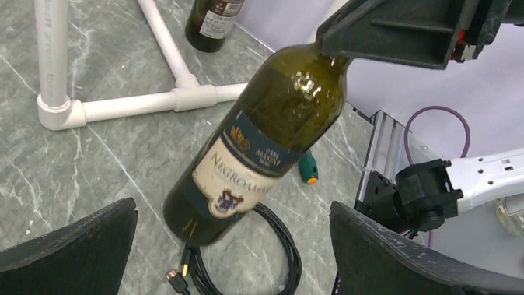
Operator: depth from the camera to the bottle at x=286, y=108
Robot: 0.247 metres
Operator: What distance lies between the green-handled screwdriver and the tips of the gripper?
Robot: 0.399 metres
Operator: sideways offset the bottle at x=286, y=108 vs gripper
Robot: 0.035 metres to the right
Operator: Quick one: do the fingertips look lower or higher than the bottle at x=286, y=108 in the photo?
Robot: lower
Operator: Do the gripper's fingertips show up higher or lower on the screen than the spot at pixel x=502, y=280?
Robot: higher
